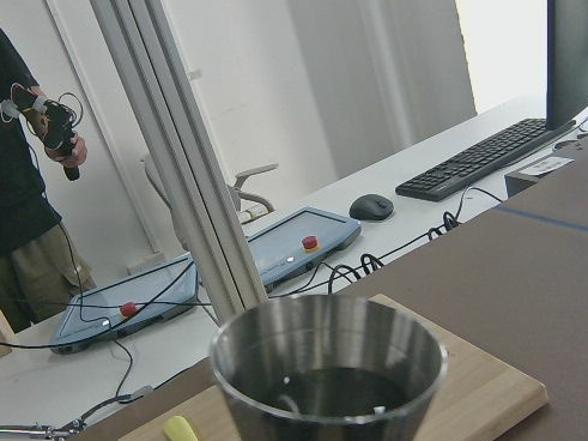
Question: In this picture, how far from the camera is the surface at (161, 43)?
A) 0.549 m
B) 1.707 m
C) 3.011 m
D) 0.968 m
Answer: A

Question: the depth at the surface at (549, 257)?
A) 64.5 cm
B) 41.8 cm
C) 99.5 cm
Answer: A

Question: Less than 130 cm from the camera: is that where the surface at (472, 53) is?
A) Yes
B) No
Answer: B

